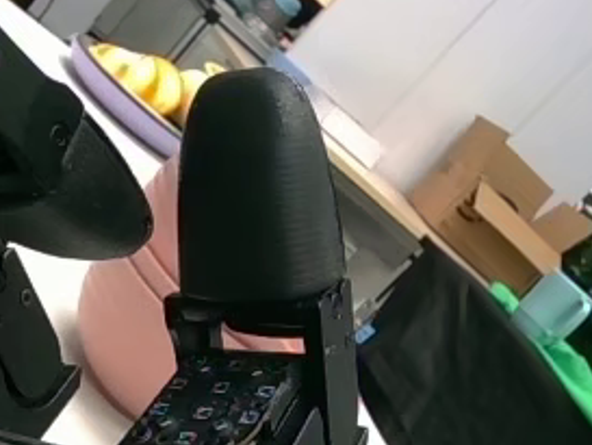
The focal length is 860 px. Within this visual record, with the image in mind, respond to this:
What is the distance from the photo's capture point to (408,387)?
1.145 m

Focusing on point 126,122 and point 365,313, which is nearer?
point 126,122

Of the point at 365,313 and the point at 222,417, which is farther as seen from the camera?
the point at 365,313

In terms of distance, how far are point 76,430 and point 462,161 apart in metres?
2.062

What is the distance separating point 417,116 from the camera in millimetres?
2362

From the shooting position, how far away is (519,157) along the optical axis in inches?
91.99

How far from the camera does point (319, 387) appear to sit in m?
0.139

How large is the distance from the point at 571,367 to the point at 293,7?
1.627 m

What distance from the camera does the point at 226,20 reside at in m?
2.267

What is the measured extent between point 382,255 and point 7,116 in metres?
2.091

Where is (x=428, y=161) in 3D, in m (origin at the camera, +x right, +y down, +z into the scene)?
(0.360, -0.161, 2.406)

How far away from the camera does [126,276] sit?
1.145 ft

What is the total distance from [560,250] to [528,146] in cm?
32.7

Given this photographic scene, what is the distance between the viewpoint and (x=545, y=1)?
236.1 centimetres

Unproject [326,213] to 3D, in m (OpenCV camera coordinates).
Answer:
(0.005, -0.001, 0.136)

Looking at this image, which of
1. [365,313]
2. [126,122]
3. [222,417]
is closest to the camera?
[222,417]

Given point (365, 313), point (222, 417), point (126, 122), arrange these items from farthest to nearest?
1. point (365, 313)
2. point (126, 122)
3. point (222, 417)

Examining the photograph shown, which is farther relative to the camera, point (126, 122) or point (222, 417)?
point (126, 122)

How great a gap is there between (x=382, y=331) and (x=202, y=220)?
1102 millimetres

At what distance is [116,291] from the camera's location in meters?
0.355

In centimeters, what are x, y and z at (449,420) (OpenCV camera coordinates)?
(19.6, 25.2, 108.4)

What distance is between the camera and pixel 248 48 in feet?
7.391

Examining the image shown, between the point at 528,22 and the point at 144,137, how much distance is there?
1.792 metres
